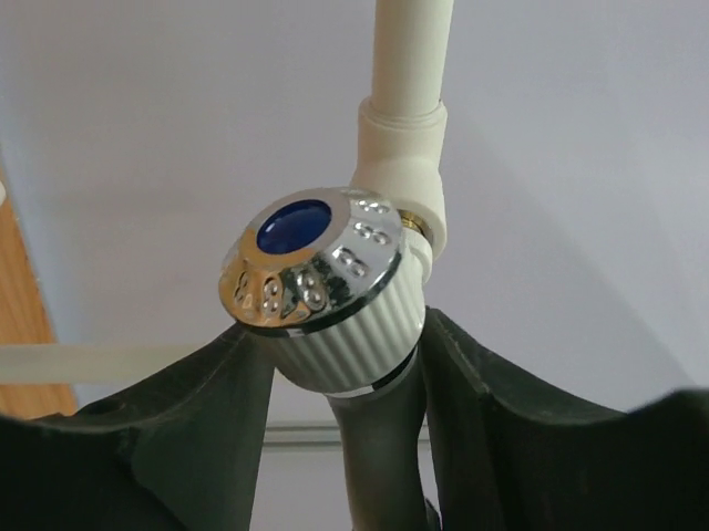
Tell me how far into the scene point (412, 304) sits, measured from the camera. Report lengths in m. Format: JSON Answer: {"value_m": 0.105}
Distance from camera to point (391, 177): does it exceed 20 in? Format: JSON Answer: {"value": false}
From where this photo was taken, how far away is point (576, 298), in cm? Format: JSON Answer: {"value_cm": 60.0}
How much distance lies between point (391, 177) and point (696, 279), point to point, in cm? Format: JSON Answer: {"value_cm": 58.5}
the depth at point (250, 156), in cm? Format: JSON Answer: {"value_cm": 51.8}
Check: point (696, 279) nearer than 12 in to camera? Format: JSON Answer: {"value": false}
